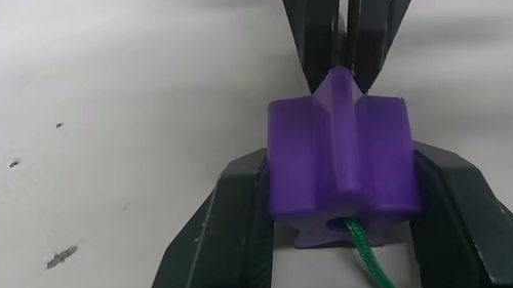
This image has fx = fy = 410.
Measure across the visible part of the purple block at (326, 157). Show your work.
Physical size ≈ 2.9 cm
Opposite edges: (269, 160), (412, 154)
Size in the image = sqrt((412 - 269)^2 + (160 - 154)^2) = 143 px
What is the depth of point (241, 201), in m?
0.07
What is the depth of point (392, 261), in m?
0.09
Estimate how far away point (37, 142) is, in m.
0.12
